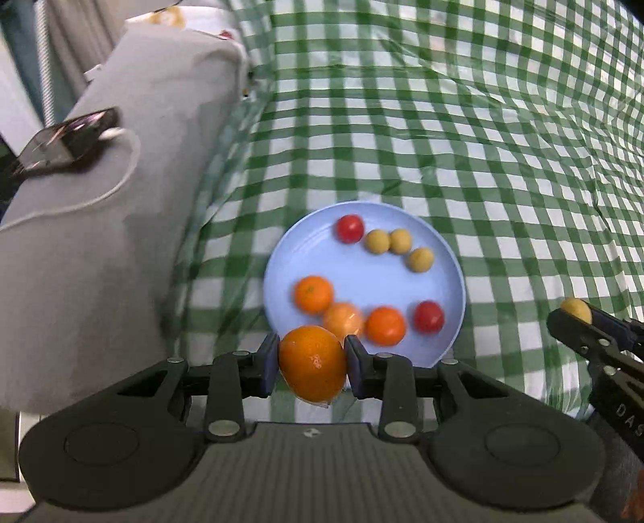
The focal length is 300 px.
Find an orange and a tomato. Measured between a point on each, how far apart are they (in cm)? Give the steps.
Orange: pixel (312, 355), depth ~ 12.9 cm
Tomato: pixel (349, 227), depth ~ 31.4 cm
Gap in the image plane ~ 9.0 cm
Depth gap = 31.4 - 12.9 = 18.5 cm
Straight-line distance = sqrt(gap in the image plane**2 + depth gap**2) = sqrt(9.0**2 + 18.5**2) = 20.6 cm
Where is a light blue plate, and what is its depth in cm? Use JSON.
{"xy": [367, 280], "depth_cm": 30.7}
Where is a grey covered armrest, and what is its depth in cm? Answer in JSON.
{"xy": [85, 278], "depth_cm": 18.1}
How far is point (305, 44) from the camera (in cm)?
44.2
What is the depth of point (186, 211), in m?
0.313
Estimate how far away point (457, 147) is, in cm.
39.9
